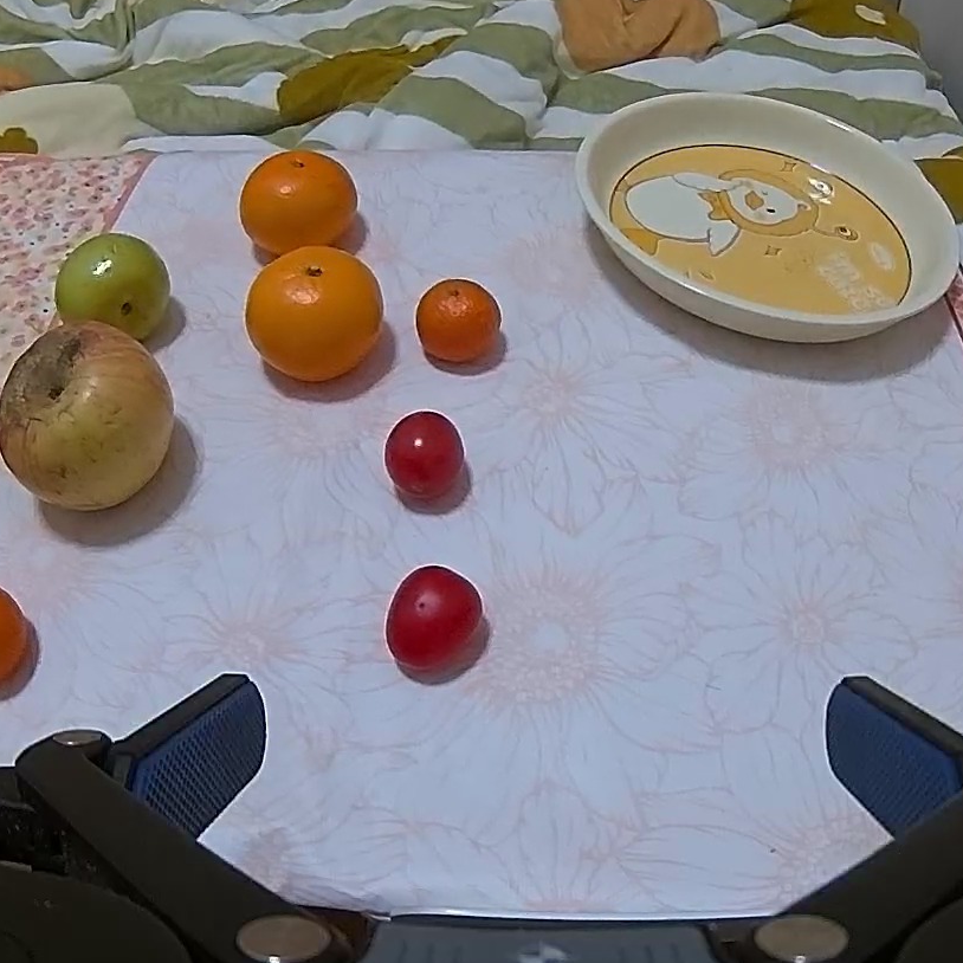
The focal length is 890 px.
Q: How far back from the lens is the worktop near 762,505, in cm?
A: roughly 34.2cm
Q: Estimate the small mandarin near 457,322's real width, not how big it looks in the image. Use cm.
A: roughly 3.6cm
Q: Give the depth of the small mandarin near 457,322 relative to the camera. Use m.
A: roughly 0.364m
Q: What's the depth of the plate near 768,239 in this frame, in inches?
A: roughly 17.3in
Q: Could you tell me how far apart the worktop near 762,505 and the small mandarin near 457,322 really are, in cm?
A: roughly 14.6cm
